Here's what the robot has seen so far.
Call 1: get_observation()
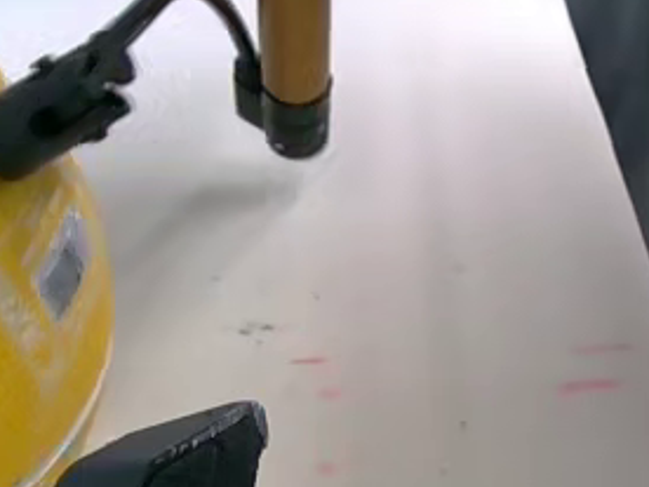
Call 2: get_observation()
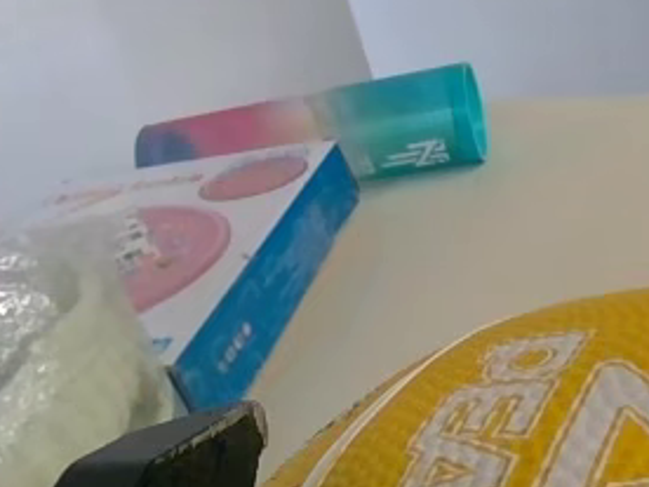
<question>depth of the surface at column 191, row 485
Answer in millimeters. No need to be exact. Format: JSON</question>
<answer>{"estimate_mm": 84}</answer>
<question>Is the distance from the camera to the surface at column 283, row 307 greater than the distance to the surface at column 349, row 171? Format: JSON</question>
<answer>{"estimate": false}</answer>
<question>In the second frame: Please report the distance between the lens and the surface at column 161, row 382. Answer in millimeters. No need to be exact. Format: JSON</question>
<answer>{"estimate_mm": 364}</answer>
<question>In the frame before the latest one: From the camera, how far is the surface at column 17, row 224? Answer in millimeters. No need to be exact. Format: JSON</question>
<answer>{"estimate_mm": 215}</answer>
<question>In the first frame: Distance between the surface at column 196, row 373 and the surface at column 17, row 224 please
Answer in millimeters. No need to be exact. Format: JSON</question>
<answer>{"estimate_mm": 125}</answer>
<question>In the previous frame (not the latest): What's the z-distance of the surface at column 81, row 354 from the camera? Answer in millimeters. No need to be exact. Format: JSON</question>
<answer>{"estimate_mm": 235}</answer>
